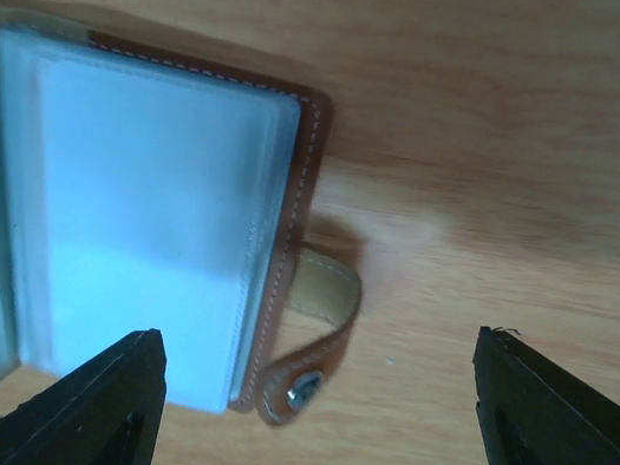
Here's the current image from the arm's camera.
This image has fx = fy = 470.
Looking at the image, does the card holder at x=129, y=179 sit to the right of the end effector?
No.

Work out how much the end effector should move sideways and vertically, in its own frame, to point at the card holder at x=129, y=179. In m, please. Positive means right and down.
(-0.043, -0.029)

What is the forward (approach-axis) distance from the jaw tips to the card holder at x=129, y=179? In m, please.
0.024

